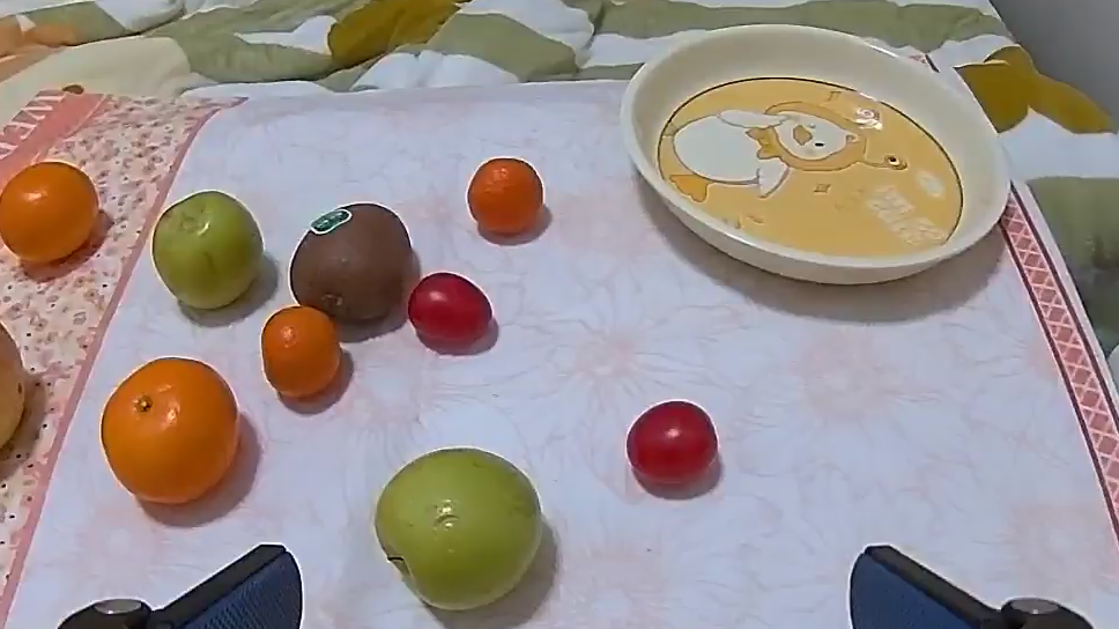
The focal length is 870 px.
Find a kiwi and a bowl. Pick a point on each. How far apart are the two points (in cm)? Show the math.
Kiwi: at (355, 261), depth: about 36.2 cm
Bowl: at (823, 157), depth: about 44.4 cm
Gap in the image plane: about 23.8 cm
Depth gap = 44.4 - 36.2 = 8.2 cm
Straight-line distance = sqrt(gap in the image plane^2 + depth gap^2) = sqrt(23.8^2 + 8.2^2) = 25.2 cm
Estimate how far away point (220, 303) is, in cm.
38.2
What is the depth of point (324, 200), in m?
0.44
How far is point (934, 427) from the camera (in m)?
0.34
